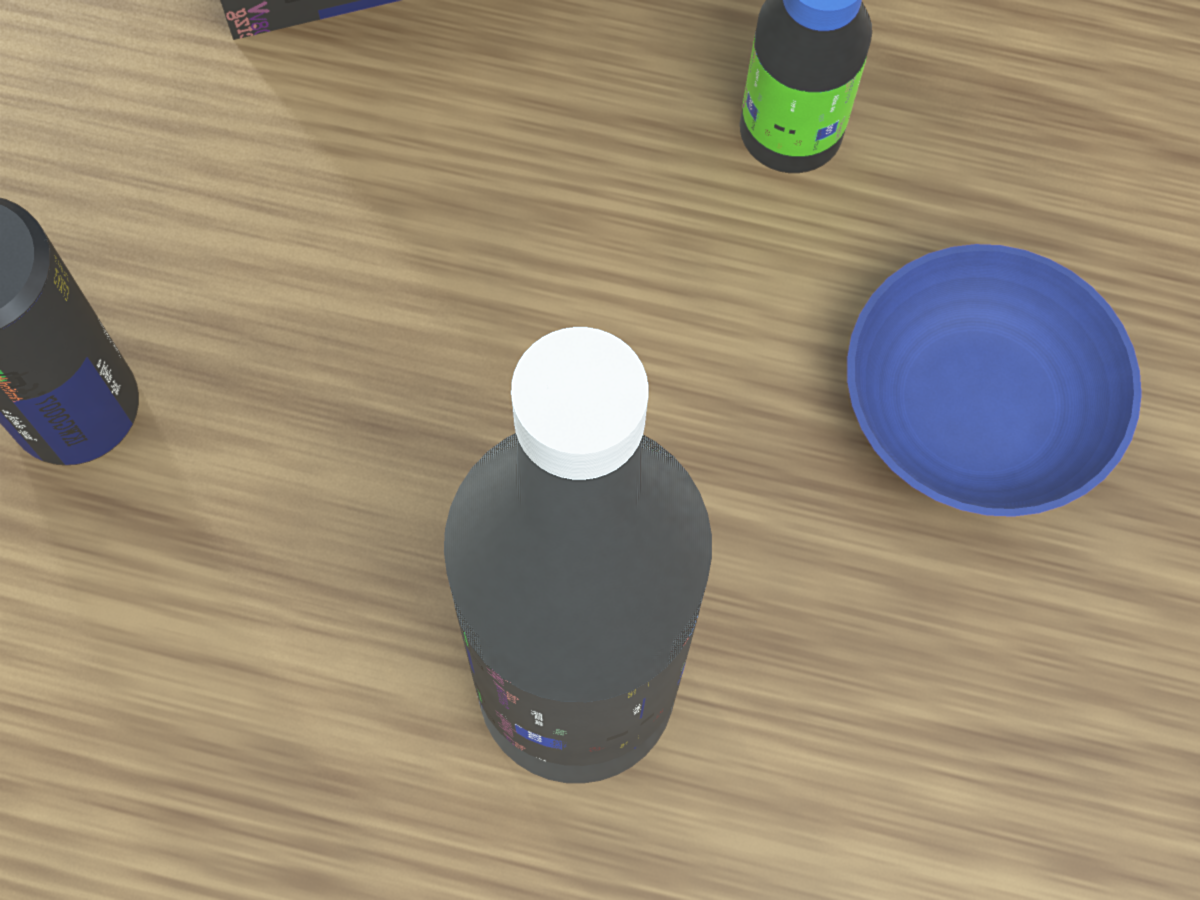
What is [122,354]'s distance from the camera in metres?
0.702

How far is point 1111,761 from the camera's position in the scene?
25.63 inches

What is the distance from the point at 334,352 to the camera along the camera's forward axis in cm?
70.4

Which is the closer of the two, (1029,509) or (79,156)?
(1029,509)

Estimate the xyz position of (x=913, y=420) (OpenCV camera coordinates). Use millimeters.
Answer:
(127, -12, 693)

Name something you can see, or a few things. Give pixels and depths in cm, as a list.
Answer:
- bowl (994, 380): 70.0 cm

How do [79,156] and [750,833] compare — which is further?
[79,156]

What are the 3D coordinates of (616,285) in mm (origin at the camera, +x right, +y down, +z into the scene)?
(7, -69, 717)

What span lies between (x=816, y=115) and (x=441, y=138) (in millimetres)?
163

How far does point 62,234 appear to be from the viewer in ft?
2.365

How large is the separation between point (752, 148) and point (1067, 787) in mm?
293

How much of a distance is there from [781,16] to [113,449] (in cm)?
31.5

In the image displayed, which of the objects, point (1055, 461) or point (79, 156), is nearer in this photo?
point (1055, 461)

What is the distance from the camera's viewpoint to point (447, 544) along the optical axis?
0.480 m

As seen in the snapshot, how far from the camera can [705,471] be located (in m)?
0.689

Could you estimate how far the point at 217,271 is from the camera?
71.6 centimetres

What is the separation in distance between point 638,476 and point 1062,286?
33.7cm

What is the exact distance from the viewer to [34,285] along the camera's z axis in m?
0.568
